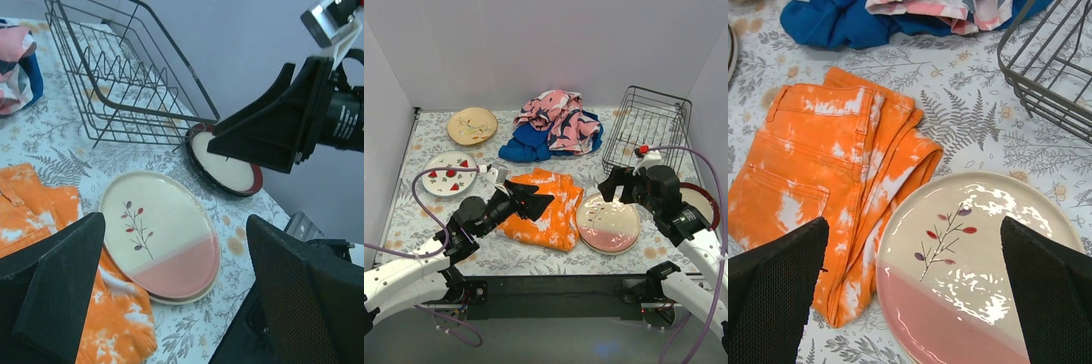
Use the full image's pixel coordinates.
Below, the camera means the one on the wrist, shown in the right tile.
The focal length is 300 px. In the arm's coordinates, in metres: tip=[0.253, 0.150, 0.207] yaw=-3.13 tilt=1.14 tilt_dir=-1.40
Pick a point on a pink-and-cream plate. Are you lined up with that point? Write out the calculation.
Pink-and-cream plate: at (977, 280)
Where the gripper would land if it went straight down: (969, 242)
Offset right in the image ≈ 0.005 m
Offset up in the image ≈ -0.039 m
Image right, in the arm's axes = (cos(yaw), sin(yaw)) = (cos(-3.13), sin(-3.13)) = (-1.000, -0.012)
Image up, in the arm's axes = (-sin(yaw), cos(yaw)) = (0.012, -1.000)
Move = offset right · image right + offset up · image up = 0.005 · (-1.000, -0.012) + (-0.039) · (0.012, -1.000) = (-0.005, 0.039) m
Target = tip + move = (0.253, 0.150) + (-0.005, 0.039) = (0.248, 0.189) m
Length of the move = √((-0.005)² + 0.039²) = 0.039 m
Lined up (within 0.02 m)? 0.039 ≥ 0.02, so no
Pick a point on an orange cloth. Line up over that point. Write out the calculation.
Orange cloth: at (833, 174)
Where the gripper would land if it went straight down: (969, 242)
Offset right in the image ≈ -0.158 m
Offset up in the image ≈ 0.081 m
Image right, in the arm's axes = (cos(yaw), sin(yaw)) = (cos(-3.13), sin(-3.13)) = (-1.000, -0.012)
Image up, in the arm's axes = (-sin(yaw), cos(yaw)) = (0.012, -1.000)
Move = offset right · image right + offset up · image up = -0.158 · (-1.000, -0.012) + 0.081 · (0.012, -1.000) = (0.159, -0.079) m
Target = tip + move = (0.253, 0.150) + (0.159, -0.079) = (0.412, 0.071) m
Length of the move = √(0.159² + (-0.079)²) = 0.178 m
Lined up before moving (within 0.02 m)? 0.178 ≥ 0.02, so no
